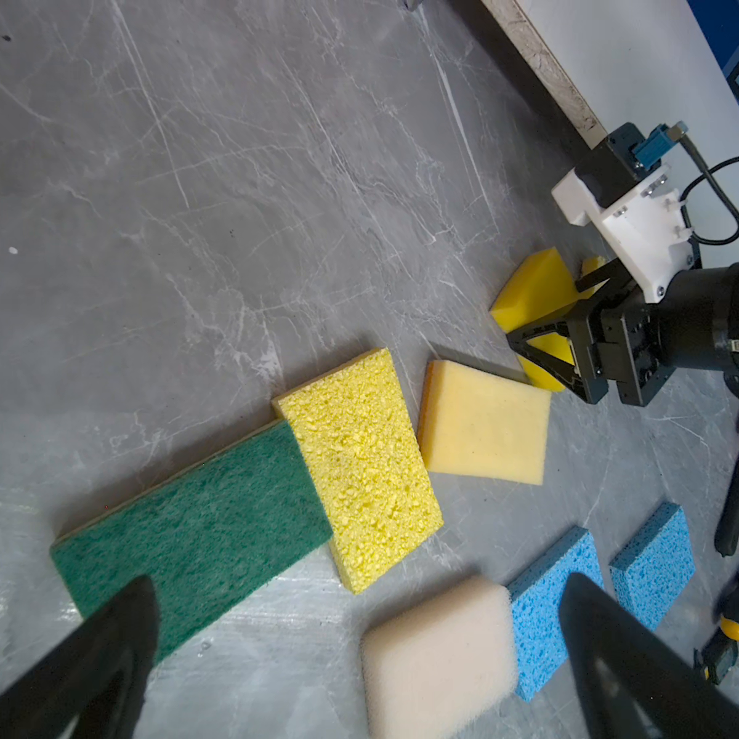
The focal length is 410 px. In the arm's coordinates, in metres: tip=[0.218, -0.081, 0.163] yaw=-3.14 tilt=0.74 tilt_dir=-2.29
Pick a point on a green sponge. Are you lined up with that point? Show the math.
Green sponge: at (212, 532)
Going straight down, the gripper lands at: (229, 486)
Offset right in the image ≈ -0.008 m
Offset up in the image ≈ -0.019 m
Image right, in the arm's axes = (cos(yaw), sin(yaw)) = (cos(-3.14), sin(-3.14)) = (-1.000, -0.002)
Image up, in the arm's axes = (-sin(yaw), cos(yaw)) = (0.002, -1.000)
Move = offset right × image right + offset up × image up = -0.008 × (-1.000, -0.002) + (-0.019) × (0.002, -1.000) = (0.008, 0.019) m
New position = tip + move = (0.218, -0.081) + (0.008, 0.019) = (0.226, -0.062) m
Length of the move = √(0.008² + 0.019²) = 0.021 m
Lined up (within 0.02 m)? 0.021 ≥ 0.02, so no
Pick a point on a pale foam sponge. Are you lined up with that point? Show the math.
Pale foam sponge: at (438, 658)
Going straight down, the gripper lands at: (229, 486)
Offset right in the image ≈ 0.130 m
Offset up in the image ≈ -0.114 m
Image right, in the arm's axes = (cos(yaw), sin(yaw)) = (cos(-3.14), sin(-3.14)) = (-1.000, -0.002)
Image up, in the arm's axes = (-sin(yaw), cos(yaw)) = (0.002, -1.000)
Move = offset right × image right + offset up × image up = 0.130 × (-1.000, -0.002) + (-0.114) × (0.002, -1.000) = (-0.130, 0.114) m
New position = tip + move = (0.218, -0.081) + (-0.130, 0.114) = (0.088, 0.033) m
Length of the move = √((-0.130)² + 0.114²) = 0.173 m
Lined up (within 0.02 m)? 0.173 ≥ 0.02, so no
